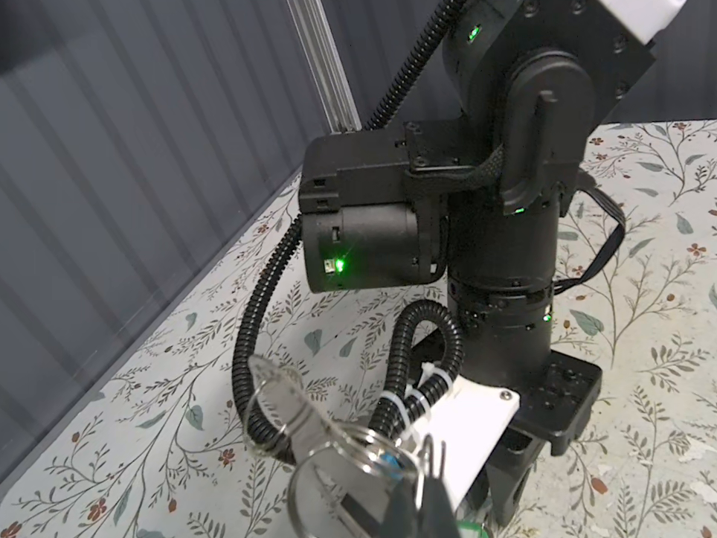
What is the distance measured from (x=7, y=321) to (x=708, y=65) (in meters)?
0.818

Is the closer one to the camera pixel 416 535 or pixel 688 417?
pixel 416 535

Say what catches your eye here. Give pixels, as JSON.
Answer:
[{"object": "keys", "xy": [279, 402]}, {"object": "large metal ring", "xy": [320, 536]}]

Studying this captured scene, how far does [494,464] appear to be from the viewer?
0.874ft

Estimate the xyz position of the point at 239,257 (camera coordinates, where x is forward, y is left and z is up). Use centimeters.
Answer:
(65.0, 14.3, 1.6)

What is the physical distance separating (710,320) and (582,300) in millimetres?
97

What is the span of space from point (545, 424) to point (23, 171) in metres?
0.512

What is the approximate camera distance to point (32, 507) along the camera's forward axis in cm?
46.9

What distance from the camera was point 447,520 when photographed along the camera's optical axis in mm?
83

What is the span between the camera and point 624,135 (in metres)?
0.574

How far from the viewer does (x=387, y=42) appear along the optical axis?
761mm

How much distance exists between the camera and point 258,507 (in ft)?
1.293

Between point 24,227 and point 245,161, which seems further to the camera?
point 245,161

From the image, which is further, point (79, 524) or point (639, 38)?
point (79, 524)

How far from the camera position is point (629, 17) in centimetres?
16.4

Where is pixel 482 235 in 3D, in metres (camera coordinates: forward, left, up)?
(0.227, -0.059, 0.015)

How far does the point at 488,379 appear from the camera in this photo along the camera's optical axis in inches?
10.06

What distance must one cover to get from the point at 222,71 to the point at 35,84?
0.231 metres
